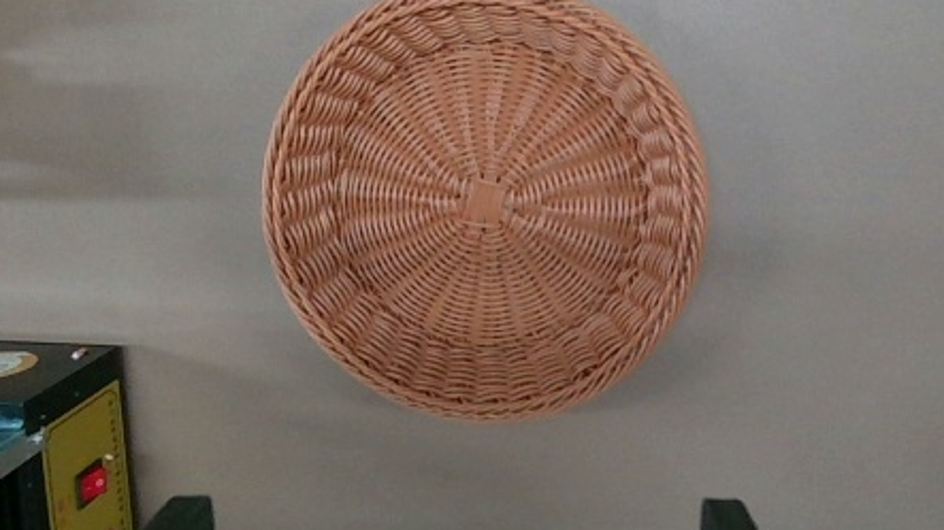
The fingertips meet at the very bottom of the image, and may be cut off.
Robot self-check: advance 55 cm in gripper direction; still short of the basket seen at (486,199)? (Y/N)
N
